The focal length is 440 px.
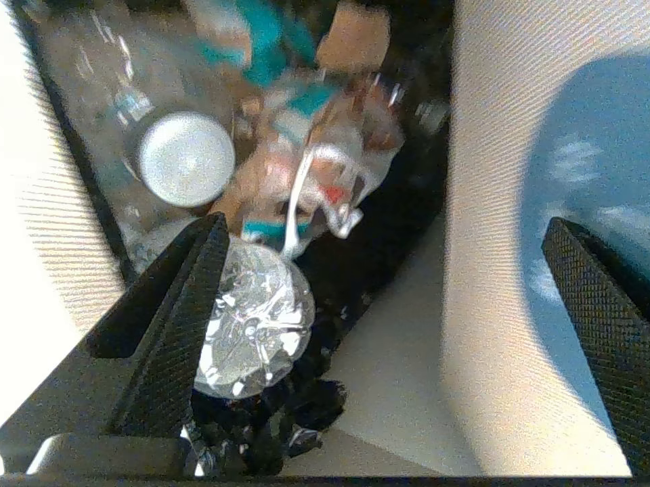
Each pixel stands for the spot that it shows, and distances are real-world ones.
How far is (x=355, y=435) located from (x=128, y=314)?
25.7 centimetres

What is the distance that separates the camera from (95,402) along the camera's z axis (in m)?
0.066

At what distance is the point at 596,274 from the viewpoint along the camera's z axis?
0.298ft

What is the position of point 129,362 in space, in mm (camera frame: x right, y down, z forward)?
(-32, 20, 73)

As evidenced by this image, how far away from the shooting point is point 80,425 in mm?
63

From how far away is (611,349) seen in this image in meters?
0.084

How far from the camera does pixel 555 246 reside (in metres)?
0.116

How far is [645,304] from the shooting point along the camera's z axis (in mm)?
84

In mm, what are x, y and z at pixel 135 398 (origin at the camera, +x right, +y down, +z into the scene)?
(-29, 24, 68)

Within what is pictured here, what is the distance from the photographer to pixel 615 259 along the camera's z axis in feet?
0.317

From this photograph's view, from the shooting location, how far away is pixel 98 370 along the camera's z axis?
71mm

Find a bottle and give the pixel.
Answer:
(252,318)
